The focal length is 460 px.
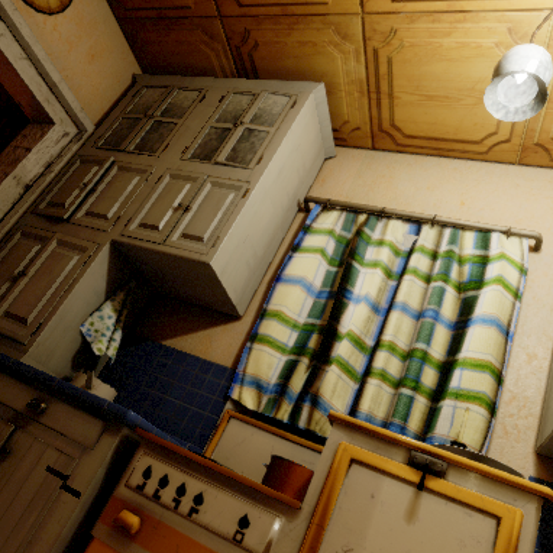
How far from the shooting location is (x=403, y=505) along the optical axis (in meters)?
1.24

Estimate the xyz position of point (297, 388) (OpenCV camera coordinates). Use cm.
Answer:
(10, 53, 216)

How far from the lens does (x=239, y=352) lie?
7.79 feet

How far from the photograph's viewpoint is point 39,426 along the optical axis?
163cm

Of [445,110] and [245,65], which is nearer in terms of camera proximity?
[445,110]

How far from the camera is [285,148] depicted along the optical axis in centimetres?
251

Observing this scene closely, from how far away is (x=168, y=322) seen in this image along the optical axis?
2.60 metres

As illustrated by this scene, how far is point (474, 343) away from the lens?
1981 millimetres

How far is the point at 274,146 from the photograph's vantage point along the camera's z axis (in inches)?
96.9

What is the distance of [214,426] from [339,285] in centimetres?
91

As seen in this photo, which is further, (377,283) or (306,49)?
(306,49)

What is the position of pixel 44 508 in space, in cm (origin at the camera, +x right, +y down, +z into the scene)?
(-75, 75, 144)

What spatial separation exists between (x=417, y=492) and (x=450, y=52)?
80.4 inches

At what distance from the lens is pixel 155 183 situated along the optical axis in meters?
2.52

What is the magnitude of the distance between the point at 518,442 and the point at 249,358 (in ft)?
3.96

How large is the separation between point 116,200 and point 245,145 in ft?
2.47

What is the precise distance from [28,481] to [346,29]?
97.1 inches

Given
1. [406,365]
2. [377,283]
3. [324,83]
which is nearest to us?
[406,365]

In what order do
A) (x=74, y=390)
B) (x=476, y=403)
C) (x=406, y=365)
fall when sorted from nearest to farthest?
(x=74, y=390) → (x=476, y=403) → (x=406, y=365)

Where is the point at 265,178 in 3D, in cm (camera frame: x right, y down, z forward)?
(-6, -49, 239)

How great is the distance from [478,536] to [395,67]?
2212mm

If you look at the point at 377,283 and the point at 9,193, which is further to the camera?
the point at 9,193

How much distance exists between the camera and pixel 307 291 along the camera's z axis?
244cm
